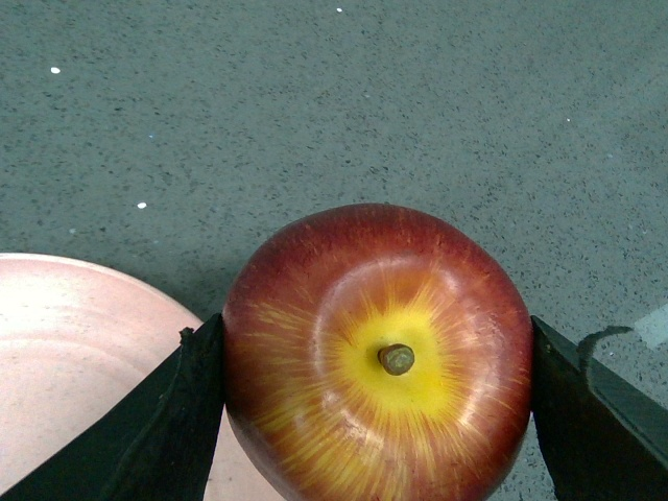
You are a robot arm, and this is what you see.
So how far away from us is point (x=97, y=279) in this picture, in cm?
Approximately 17.1 centimeters.
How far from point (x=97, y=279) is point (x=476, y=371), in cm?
Approximately 15.3 centimeters.
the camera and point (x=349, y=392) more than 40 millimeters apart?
Yes.
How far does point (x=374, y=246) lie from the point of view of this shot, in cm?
Approximately 8.9 centimeters.
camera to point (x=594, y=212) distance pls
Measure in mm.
Approximately 287 millimeters.
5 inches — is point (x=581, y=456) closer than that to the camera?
Yes.
